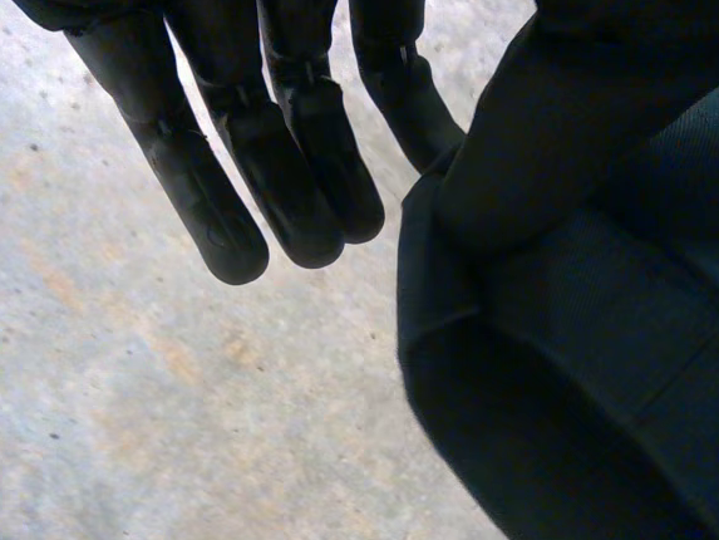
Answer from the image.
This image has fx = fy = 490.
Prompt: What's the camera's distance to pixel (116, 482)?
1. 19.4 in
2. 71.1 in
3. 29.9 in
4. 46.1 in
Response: 1. 19.4 in

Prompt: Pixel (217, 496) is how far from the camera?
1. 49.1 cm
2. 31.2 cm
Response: 1. 49.1 cm

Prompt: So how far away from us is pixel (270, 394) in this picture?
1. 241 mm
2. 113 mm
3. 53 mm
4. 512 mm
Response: 4. 512 mm

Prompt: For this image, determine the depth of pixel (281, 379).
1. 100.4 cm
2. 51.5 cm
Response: 2. 51.5 cm

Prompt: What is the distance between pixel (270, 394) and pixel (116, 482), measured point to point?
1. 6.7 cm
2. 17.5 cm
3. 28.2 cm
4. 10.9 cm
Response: 2. 17.5 cm

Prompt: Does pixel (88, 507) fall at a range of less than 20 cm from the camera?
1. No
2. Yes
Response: 1. No

